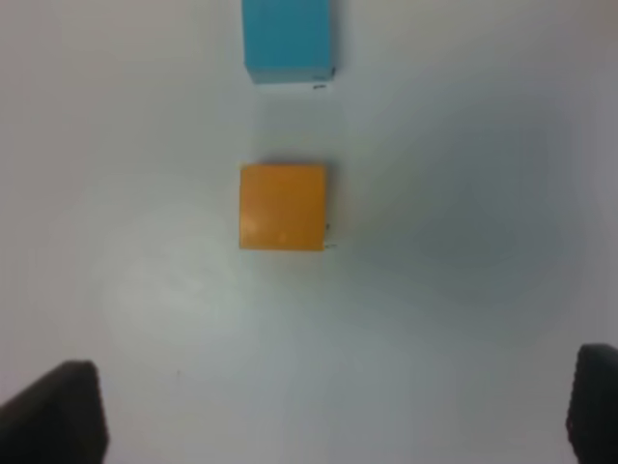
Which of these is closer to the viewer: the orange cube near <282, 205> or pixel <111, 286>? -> orange cube near <282, 205>
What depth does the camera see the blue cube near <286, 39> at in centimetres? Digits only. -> 28.0
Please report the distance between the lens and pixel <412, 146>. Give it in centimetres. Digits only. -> 32.3
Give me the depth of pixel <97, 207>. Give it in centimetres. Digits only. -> 32.4
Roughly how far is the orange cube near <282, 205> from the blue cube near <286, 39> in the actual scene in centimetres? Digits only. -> 7.9
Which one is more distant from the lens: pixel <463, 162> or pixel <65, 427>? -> pixel <463, 162>
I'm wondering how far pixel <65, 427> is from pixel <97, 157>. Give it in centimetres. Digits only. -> 24.3
